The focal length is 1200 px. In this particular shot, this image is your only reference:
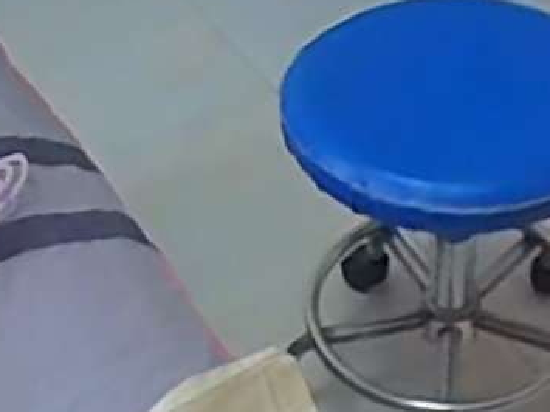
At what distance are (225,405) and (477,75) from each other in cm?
49.3

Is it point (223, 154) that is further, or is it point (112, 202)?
point (223, 154)

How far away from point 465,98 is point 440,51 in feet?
0.234

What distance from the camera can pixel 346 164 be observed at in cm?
103.7

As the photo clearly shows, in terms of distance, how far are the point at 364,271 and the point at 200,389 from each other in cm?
76.1

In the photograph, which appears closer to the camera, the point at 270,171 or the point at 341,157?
the point at 341,157

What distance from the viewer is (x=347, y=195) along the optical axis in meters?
1.046

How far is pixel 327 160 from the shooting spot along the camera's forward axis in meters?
1.044

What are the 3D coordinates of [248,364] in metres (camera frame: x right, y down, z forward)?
(-0.017, 0.103, 0.780)

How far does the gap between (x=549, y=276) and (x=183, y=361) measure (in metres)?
0.742

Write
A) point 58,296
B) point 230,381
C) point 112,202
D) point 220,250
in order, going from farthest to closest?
point 220,250, point 112,202, point 58,296, point 230,381

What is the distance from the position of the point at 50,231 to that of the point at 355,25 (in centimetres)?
38.5

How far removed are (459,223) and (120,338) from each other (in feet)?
1.097

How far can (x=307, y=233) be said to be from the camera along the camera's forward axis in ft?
5.126

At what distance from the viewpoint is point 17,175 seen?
0.949 m

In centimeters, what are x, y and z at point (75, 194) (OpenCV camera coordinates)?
(-16.0, -0.9, 97.7)

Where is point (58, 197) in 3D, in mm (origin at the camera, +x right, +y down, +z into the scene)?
(-172, -7, 968)

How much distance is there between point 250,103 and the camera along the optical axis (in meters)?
1.867

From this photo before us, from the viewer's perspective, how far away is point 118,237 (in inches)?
36.61

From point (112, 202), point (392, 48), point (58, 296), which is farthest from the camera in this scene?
point (392, 48)

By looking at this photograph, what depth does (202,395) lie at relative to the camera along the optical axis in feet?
2.450

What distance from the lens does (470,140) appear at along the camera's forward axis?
106.4 cm

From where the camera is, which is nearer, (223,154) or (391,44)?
(391,44)
